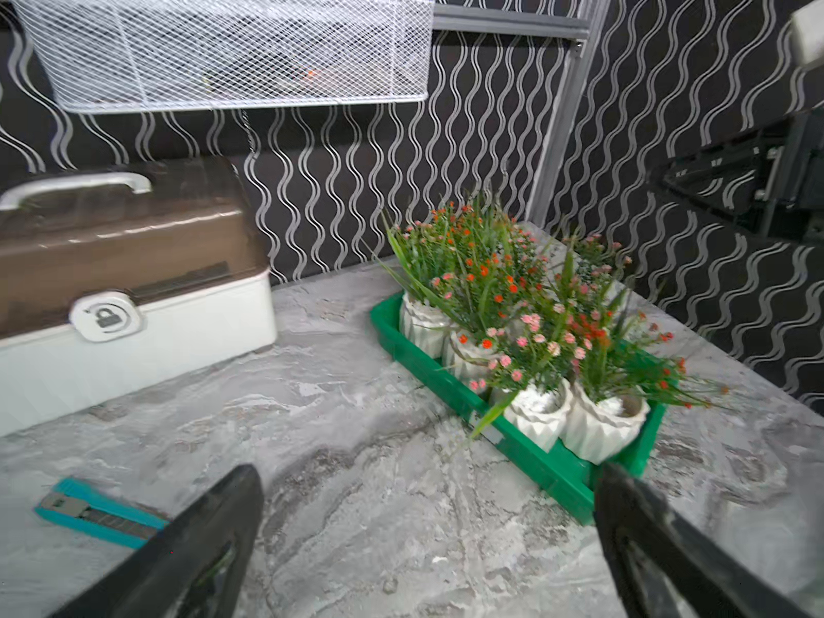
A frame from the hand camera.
- How far is the storage box at <167, 247> laterally from where the fingertips are?
- left by 28.8 centimeters
- Left or right: which way must the jaws travel to line up with the green box at <565, 475>?
- right
- Measured only along the gripper's pointing direction, how far away from the fingertips is the storage box at <167, 247>?
- 29.8 centimeters
- How much further along its pointing direction must the tool tip go to reach the level of the green box at <565, 475>?
- 17.4 centimeters
